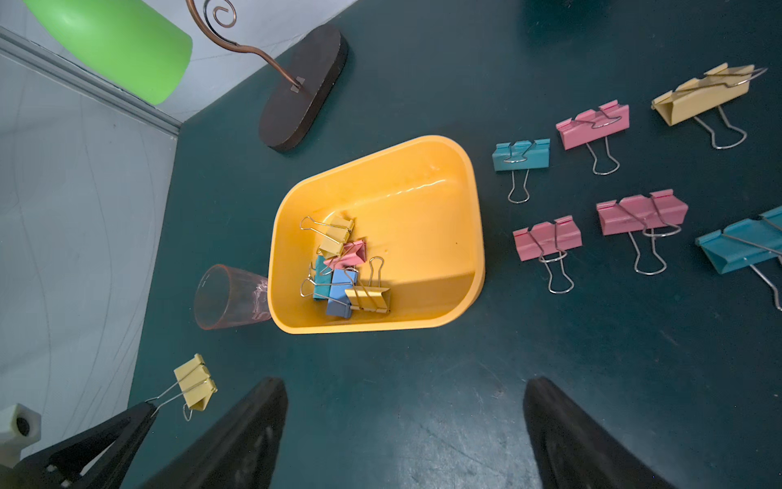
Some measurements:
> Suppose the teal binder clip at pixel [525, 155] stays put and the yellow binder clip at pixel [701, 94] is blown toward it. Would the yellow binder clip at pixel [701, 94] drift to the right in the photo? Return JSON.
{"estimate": "no"}
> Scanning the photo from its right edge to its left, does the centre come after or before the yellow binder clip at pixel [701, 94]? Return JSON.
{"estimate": "after"}
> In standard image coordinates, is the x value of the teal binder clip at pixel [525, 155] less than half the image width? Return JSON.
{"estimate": "no"}
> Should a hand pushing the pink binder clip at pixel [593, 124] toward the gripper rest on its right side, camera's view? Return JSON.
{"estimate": "yes"}
